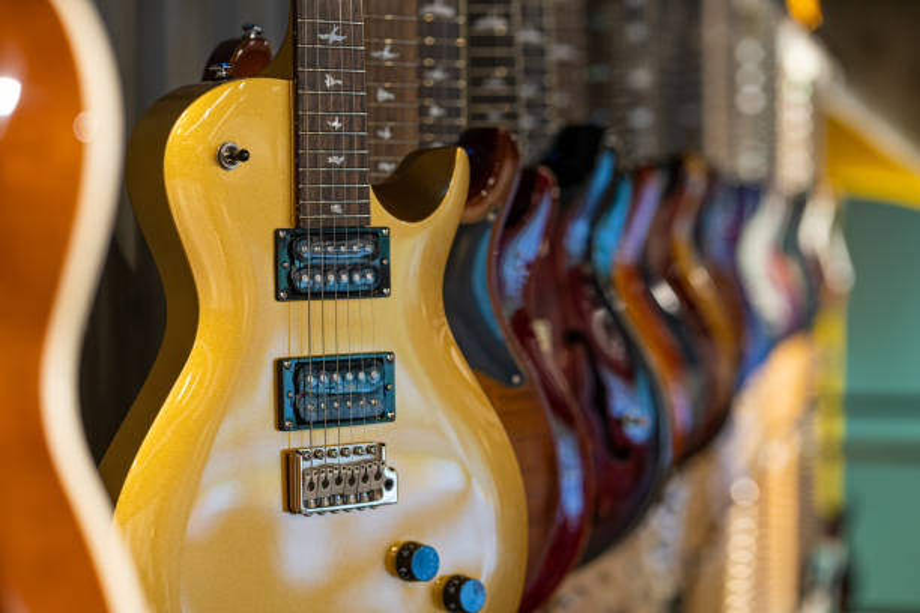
> Looking at this photo, what's the depth of the bridge pickup at (335,391)? A rough figure will do. Don't use digits.
one hundred fifty-one centimetres
> I'd like the distance from the camera to point (262,155). A rough figure will do. Don't use digits.
one hundred forty-eight centimetres
> If I'm looking through this camera, how far away is the flame maple guitar body at (600,350)? A rough figure will do. Don't use digits.
one hundred ninety-five centimetres
